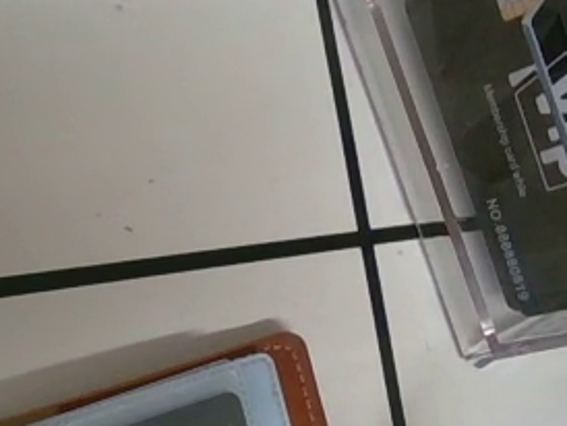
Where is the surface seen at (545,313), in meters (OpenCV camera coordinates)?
(0.069, 0.027, 0.216)

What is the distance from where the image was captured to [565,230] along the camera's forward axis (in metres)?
0.21

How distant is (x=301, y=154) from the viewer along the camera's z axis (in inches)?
7.84

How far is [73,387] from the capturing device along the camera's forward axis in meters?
0.16

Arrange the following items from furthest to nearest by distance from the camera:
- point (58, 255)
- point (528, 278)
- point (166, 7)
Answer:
point (528, 278) > point (166, 7) > point (58, 255)

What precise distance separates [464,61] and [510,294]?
63 millimetres

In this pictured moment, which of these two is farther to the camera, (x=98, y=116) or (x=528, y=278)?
(x=528, y=278)

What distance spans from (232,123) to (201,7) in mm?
28

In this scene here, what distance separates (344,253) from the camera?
200 millimetres

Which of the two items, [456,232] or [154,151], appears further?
[456,232]

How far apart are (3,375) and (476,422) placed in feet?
0.40

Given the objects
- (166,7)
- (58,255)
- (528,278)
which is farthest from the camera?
(528,278)

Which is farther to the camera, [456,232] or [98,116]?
[456,232]

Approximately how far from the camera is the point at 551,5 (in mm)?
200

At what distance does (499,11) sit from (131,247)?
0.354 ft

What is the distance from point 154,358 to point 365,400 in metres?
0.06

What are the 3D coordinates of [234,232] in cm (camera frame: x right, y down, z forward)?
(-1.1, 0.5, 18.6)

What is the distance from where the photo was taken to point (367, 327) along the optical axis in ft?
0.65

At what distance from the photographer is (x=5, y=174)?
162 millimetres

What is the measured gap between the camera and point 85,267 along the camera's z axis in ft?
0.55

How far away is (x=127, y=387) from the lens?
164 millimetres

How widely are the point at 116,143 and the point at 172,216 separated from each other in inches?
0.77

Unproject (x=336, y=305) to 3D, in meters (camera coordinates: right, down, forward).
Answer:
(0.013, 0.022, 0.196)
